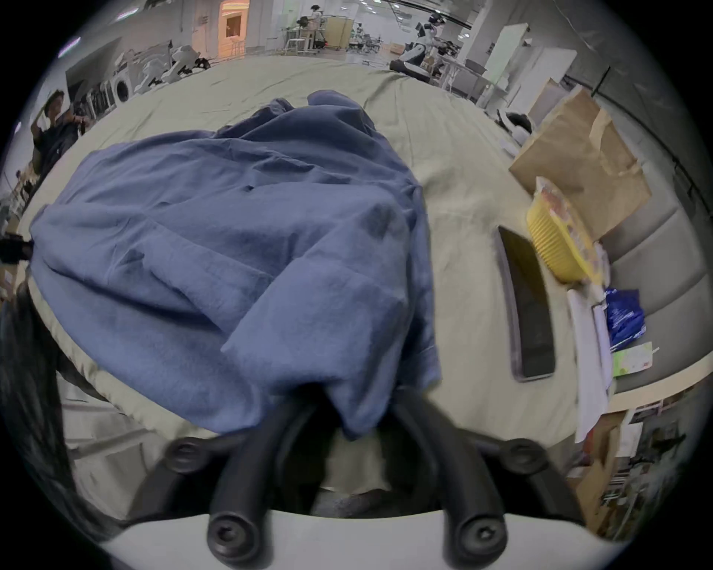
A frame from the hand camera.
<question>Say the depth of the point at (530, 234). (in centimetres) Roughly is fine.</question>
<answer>Close to 23 cm.</answer>
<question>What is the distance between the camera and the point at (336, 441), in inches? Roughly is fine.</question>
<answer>Around 4 in.</answer>
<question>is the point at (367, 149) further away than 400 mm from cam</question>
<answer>no</answer>
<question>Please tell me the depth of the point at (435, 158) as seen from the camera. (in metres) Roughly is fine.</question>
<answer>0.24 m.</answer>
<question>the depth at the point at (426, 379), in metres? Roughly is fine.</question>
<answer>Somewhere near 0.12 m.</answer>
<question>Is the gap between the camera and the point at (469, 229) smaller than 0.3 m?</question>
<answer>yes</answer>
